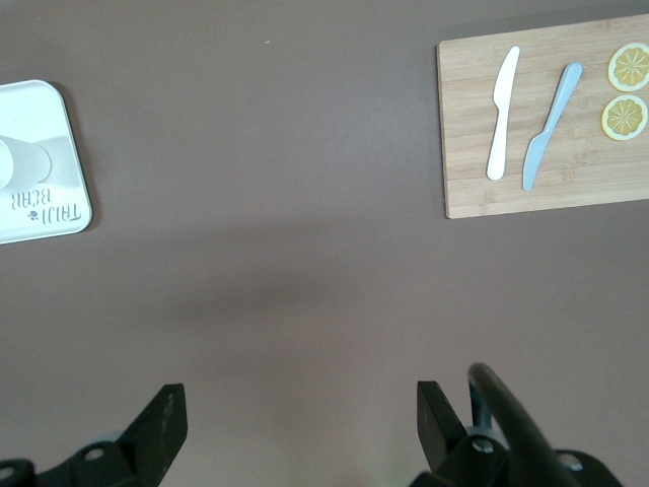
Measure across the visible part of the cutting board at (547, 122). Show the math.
Actual span: about 23.9 cm
Endpoints: (538, 28), (556, 207)
Apparent span = sqrt((556 - 538)^2 + (207 - 28)^2) = 180 px
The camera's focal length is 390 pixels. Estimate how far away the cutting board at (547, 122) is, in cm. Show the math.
Distance = focal length * actual span / apparent span = 390 * 23.9 / 180 = 51.8 cm
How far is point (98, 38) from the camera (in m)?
0.544
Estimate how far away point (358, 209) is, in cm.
57.3
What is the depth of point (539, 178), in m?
0.544
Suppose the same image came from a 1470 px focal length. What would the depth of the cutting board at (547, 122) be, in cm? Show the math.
Distance = focal length * actual span / apparent span = 1470 * 23.9 / 180 = 195.2 cm
